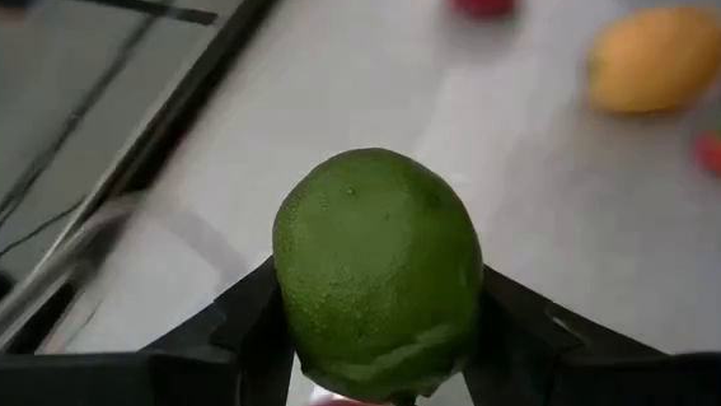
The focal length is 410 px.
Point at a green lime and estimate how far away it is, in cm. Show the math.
Location: (377, 266)
Edge pixels: (284, 303), (481, 259)
Apparent span = sqrt((481 - 284)^2 + (303 - 259)^2) = 202 px
Real span ≈ 3.9 cm
Depth = focal length * real span / apparent span = 410 * 3.9 / 202 = 7.9 cm
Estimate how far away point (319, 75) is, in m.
0.32
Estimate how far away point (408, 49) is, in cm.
31.5
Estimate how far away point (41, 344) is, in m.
0.27
